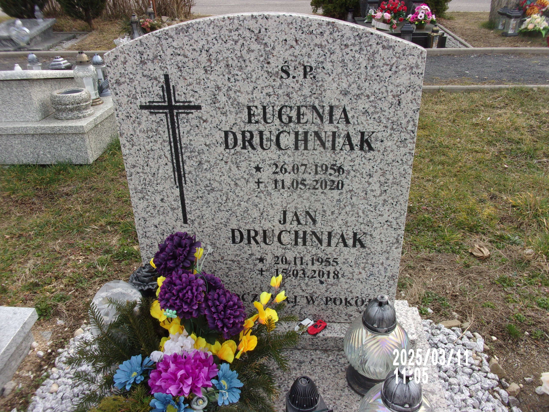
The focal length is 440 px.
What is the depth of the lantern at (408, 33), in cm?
569.7
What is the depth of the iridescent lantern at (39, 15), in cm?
643.4
